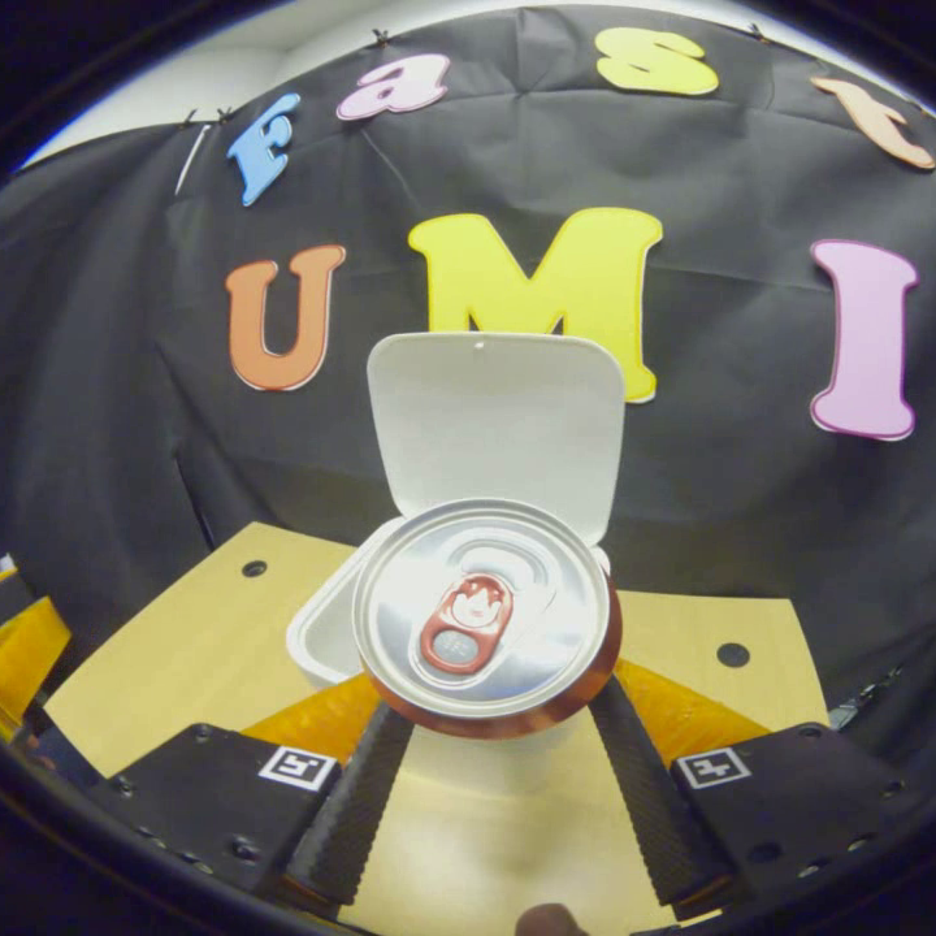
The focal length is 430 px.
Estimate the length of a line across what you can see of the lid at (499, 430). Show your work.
Real size ≈ 16.8 cm
Endpoints: (373, 415), (619, 446)
Apparent size = √((619 - 373)² + (446 - 415)²) = 248 px
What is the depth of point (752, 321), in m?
0.393
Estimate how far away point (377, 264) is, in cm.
50.2
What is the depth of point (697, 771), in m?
0.064
